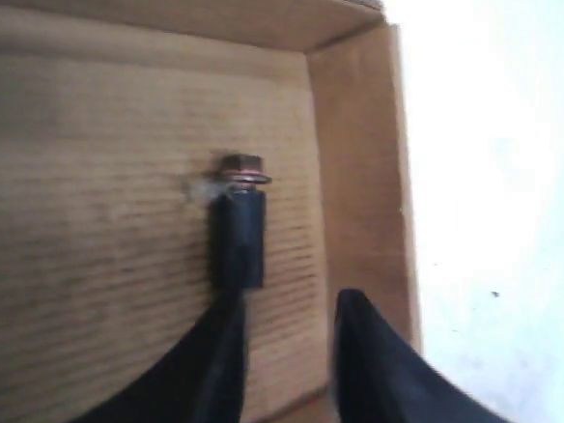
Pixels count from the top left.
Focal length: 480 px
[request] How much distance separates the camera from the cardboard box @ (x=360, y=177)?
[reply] The camera is 0.183 m from the cardboard box @ (x=360, y=177).
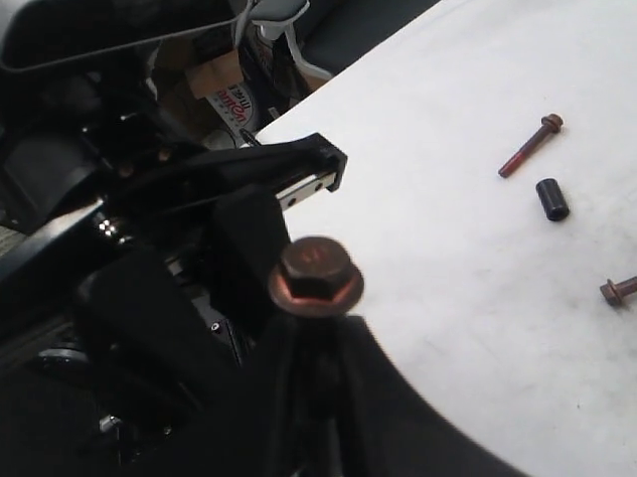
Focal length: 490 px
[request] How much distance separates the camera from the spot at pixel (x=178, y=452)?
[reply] The camera is 0.066 m from the spot at pixel (x=178, y=452).
